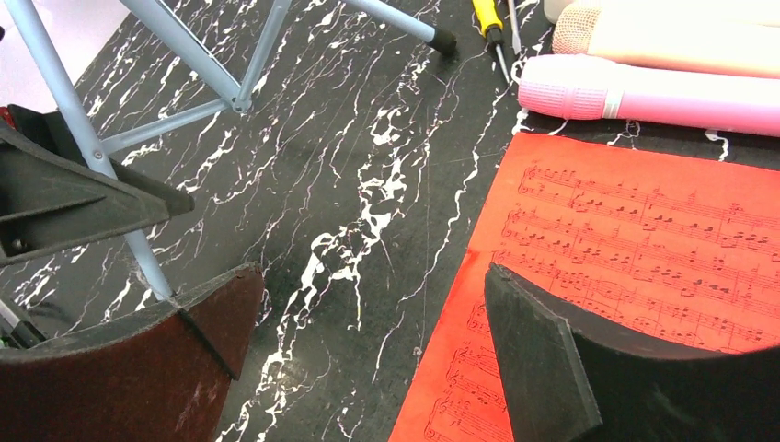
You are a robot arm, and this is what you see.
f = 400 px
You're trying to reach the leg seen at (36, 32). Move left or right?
left

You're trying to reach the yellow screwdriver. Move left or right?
right

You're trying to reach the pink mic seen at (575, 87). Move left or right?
right

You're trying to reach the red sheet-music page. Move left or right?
right

